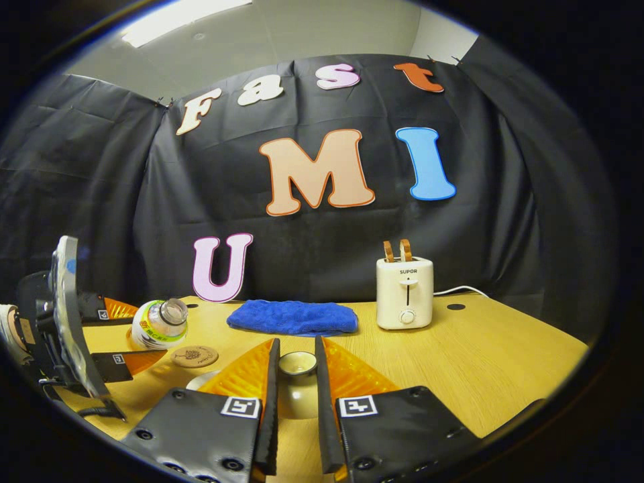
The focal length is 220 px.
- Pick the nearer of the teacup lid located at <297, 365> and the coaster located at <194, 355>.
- The teacup lid is nearer the lens.
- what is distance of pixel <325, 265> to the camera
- It's roughly 0.744 meters from the lens.
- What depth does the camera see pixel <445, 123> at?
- Depth: 0.605 meters.
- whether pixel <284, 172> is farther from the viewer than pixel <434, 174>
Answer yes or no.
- Yes
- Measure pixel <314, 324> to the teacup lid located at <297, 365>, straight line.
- My estimate is 0.372 meters.
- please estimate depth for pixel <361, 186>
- 0.692 meters, roughly.
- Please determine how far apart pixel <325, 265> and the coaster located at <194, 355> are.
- Roughly 0.528 meters in a straight line.
